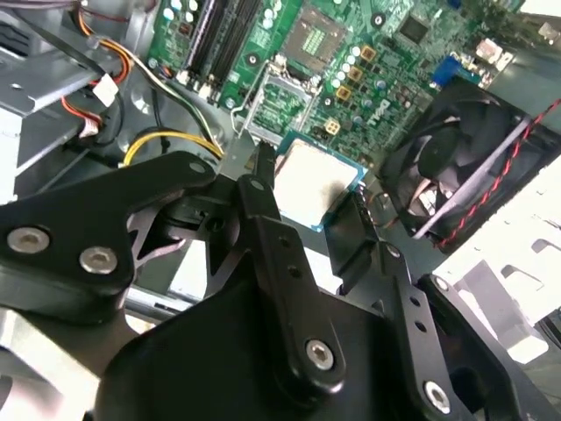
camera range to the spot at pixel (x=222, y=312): 0.070 m
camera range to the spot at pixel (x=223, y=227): 0.110 m
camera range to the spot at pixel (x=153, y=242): 0.101 m
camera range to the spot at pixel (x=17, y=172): 0.206 m
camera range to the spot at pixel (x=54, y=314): 0.061 m
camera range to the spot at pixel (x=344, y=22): 0.278 m
